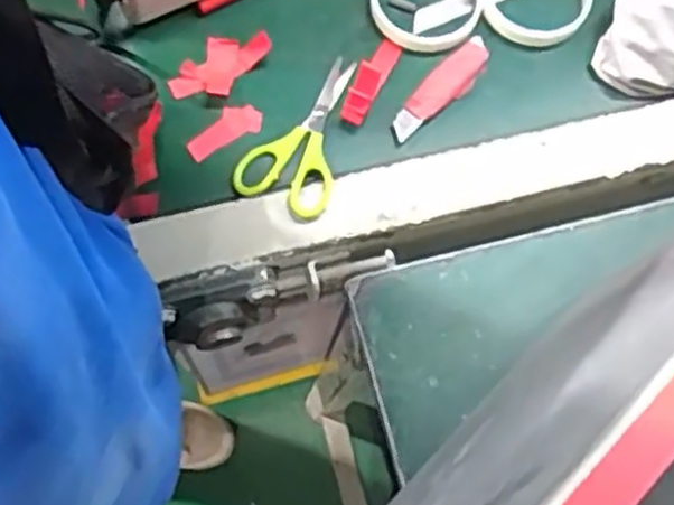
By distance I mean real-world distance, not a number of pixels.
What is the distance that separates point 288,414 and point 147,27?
0.760 m

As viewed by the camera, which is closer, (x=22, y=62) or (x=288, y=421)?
(x=22, y=62)

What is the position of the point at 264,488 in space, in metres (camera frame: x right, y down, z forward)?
(-0.103, 0.335, 1.264)

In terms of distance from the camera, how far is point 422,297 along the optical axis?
606 mm

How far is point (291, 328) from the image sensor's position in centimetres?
81.0

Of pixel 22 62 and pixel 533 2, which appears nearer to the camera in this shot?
pixel 22 62

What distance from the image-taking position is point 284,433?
4.192 feet

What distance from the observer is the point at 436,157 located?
24.35 inches

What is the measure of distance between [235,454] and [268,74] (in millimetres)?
775

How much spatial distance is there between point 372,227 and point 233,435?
724 millimetres

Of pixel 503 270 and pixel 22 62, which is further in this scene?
pixel 503 270

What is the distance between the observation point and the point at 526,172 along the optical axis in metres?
0.624

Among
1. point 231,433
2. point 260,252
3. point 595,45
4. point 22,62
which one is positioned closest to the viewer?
point 22,62

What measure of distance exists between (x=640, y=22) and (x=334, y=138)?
0.236m

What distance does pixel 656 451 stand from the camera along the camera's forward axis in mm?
270

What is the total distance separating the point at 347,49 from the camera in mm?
644

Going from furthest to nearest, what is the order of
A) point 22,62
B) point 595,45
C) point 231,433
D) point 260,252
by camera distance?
point 231,433
point 595,45
point 260,252
point 22,62

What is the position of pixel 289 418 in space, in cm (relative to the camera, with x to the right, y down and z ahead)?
(-6.9, 23.9, 128.0)

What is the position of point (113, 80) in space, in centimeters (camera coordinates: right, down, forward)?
(-14.4, -11.1, 55.9)

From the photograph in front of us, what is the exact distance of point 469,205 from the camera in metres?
0.615

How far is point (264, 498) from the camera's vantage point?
1.258 m

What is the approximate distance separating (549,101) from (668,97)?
0.085m

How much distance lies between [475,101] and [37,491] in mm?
411
